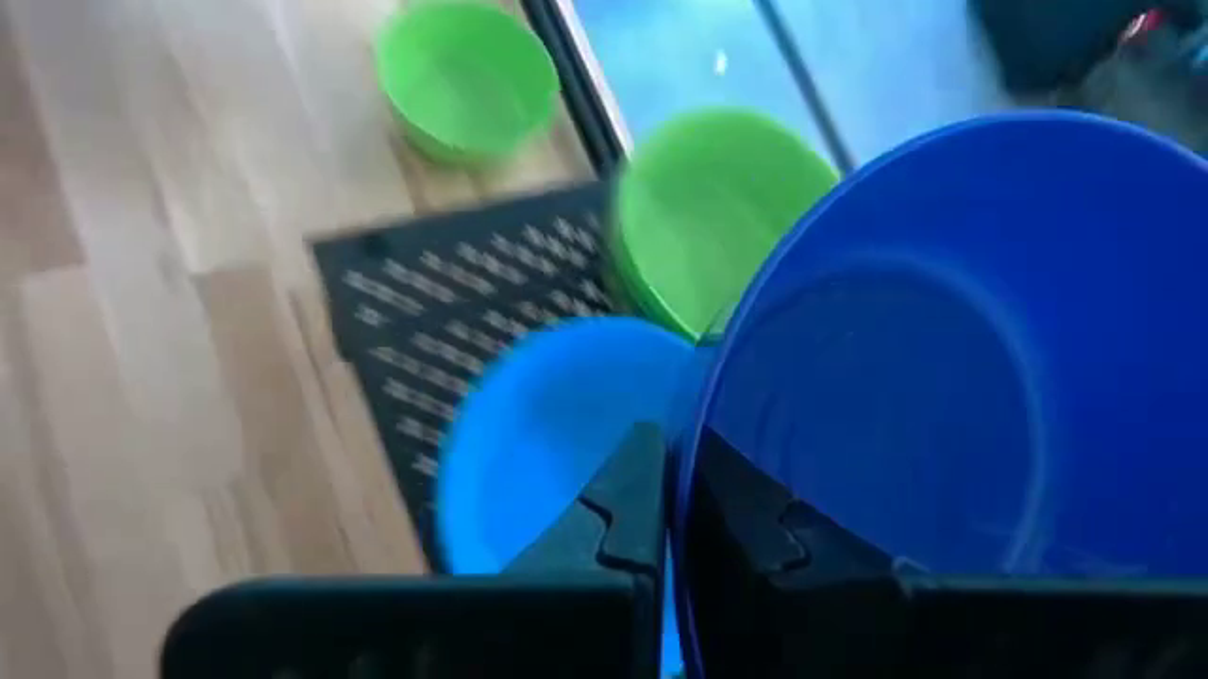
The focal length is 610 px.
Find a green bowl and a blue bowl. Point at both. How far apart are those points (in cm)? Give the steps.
Green bowl: at (723, 180), depth ≈ 30.3 cm
Blue bowl: at (586, 380), depth ≈ 23.1 cm
Gap across the image ≈ 11.5 cm
Depth gap = 30.3 - 23.1 = 7.2 cm
Total distance = √(gap across the image² + depth gap²) = √(11.5² + 7.2²) = 13.6 cm
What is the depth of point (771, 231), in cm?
31.2
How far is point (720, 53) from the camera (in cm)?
180.9
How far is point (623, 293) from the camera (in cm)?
25.9
